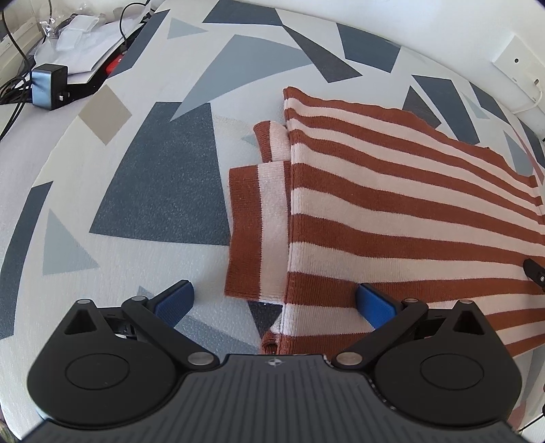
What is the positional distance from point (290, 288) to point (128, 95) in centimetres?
24.1

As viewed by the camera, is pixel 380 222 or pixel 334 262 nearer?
pixel 334 262

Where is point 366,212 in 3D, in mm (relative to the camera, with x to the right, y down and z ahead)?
(63, -8, 164)

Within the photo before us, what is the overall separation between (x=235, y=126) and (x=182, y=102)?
6.3 centimetres

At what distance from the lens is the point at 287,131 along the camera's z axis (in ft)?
0.575

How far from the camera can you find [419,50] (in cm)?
30.5

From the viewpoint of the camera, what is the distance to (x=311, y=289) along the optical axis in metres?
0.134

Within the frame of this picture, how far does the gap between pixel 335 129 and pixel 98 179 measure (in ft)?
0.649

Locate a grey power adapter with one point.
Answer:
(49, 85)

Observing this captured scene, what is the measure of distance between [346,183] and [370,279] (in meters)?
0.066

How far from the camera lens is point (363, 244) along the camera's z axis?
155mm

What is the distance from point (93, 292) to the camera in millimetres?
139

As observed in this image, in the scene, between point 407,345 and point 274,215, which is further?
point 274,215

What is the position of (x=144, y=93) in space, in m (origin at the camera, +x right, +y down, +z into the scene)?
(-0.130, -0.131, 0.207)

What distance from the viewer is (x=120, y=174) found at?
0.570 feet

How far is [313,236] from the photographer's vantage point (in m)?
0.143

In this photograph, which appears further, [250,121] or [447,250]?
[250,121]

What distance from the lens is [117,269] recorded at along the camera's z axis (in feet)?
0.490
